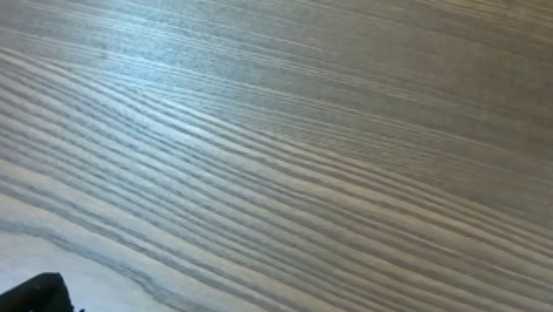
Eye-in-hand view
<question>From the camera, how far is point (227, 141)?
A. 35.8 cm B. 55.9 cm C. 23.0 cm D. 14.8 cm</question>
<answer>A. 35.8 cm</answer>
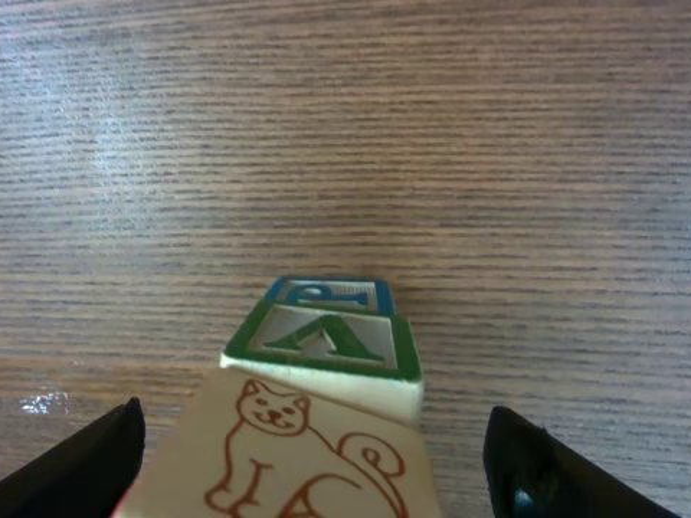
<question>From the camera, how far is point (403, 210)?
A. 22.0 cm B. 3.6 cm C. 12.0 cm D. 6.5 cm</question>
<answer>C. 12.0 cm</answer>
